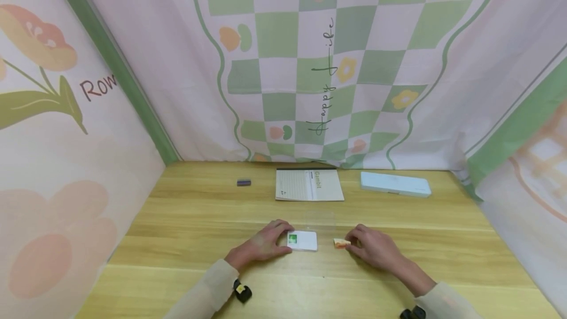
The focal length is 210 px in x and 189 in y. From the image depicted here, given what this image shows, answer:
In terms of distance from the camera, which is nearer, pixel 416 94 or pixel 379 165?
pixel 416 94

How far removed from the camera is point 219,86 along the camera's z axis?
1.712 ft

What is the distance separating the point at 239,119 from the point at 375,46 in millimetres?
379

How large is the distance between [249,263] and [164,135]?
0.524 metres

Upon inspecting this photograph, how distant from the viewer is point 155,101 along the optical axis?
602mm

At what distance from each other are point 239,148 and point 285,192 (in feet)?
0.749

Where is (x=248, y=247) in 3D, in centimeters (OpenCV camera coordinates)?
(-5.7, 22.4, 48.5)

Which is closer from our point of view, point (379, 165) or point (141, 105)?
point (141, 105)

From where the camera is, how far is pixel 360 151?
68.6 cm

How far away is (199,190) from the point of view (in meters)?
0.707

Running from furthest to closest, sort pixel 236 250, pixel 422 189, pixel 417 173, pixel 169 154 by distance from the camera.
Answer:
pixel 169 154 > pixel 417 173 > pixel 422 189 > pixel 236 250

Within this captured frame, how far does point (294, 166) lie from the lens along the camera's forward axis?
765mm

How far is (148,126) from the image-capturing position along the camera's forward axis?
65.4cm

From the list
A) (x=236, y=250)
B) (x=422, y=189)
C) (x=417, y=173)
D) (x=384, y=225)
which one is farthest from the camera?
(x=417, y=173)

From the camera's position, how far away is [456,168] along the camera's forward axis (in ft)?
2.306

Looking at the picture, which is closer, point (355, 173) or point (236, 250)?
point (236, 250)

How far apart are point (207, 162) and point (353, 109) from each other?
0.553 m

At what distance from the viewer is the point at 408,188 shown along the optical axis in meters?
0.649

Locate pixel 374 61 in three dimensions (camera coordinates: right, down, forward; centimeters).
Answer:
(23.5, -25.1, 48.9)

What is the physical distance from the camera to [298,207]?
644mm

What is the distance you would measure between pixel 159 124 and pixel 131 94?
12.6cm

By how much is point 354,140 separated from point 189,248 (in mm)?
582

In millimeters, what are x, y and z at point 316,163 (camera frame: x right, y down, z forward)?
(160, 18, 769)
